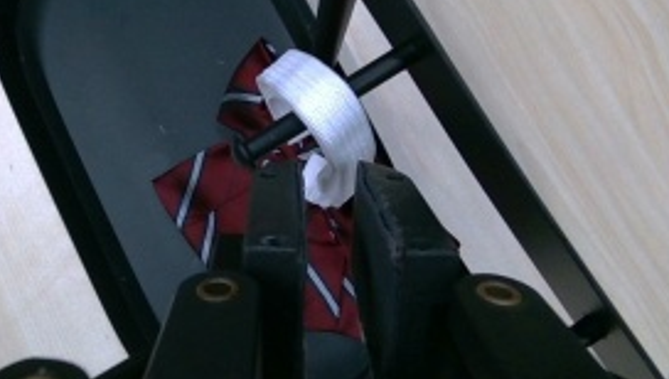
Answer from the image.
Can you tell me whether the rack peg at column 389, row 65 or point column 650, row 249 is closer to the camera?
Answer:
rack peg at column 389, row 65
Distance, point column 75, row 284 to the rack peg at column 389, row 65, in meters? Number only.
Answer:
0.236
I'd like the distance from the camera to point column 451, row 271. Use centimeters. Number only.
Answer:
7.4
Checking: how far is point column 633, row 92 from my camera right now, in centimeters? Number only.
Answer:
31.2
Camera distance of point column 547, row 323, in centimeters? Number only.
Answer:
6.6
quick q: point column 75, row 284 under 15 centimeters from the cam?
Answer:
no
